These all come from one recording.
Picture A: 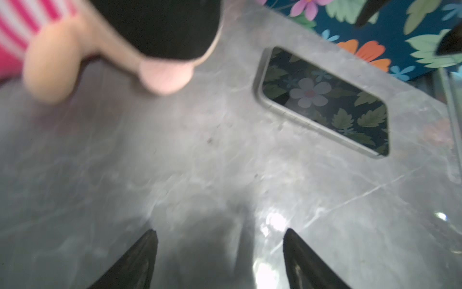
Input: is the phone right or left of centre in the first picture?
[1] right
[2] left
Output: 1
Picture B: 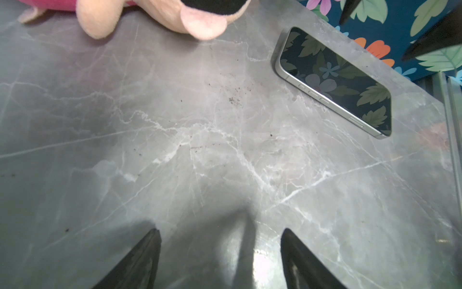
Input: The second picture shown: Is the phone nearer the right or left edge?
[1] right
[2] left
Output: 1
